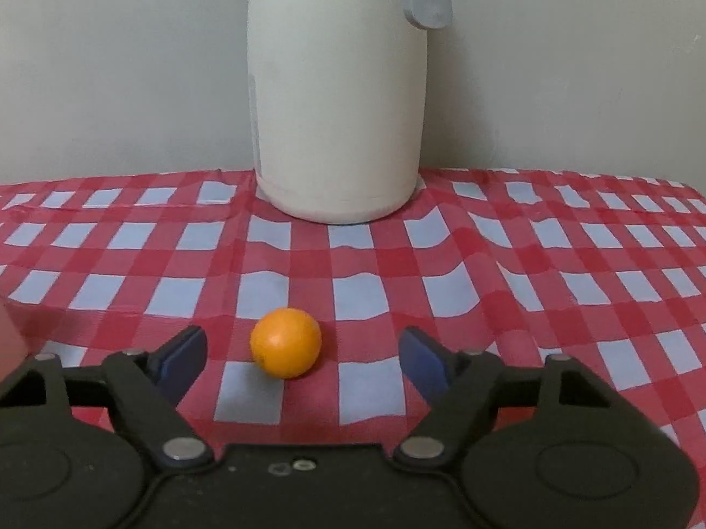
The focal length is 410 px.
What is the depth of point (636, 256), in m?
0.24
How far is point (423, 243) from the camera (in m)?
0.27
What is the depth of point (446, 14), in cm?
17.1
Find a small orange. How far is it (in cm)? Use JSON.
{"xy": [286, 337], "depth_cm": 17.2}
